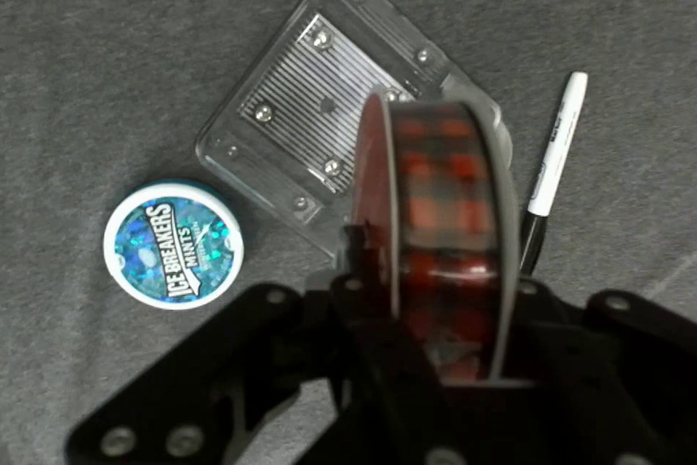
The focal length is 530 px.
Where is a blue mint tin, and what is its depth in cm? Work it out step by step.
Pixel: (173, 238)
Edge pixels: (126, 198), (221, 294)
Apparent span = sqrt((221 - 126)^2 + (294 - 198)^2) = 135 px
Actual span ≈ 7.6 cm
Distance = focal length * actual span / apparent span = 530 * 7.6 / 135 = 29.8 cm
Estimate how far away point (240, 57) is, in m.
0.290
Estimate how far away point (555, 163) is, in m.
0.316
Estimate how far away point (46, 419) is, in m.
0.355
